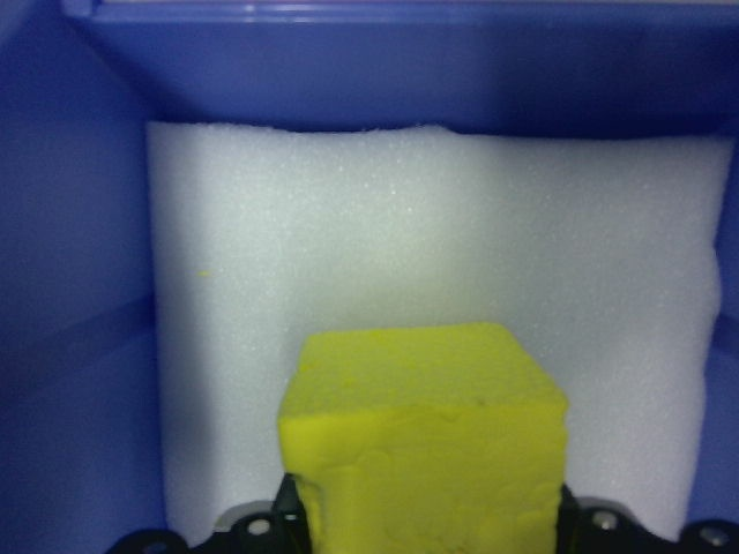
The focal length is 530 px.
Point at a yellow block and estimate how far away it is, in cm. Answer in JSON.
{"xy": [424, 435], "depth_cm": 12.2}
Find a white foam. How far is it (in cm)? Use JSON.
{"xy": [291, 236], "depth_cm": 18.0}
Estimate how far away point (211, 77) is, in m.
0.15
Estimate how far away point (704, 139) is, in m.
0.17
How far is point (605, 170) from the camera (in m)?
0.17
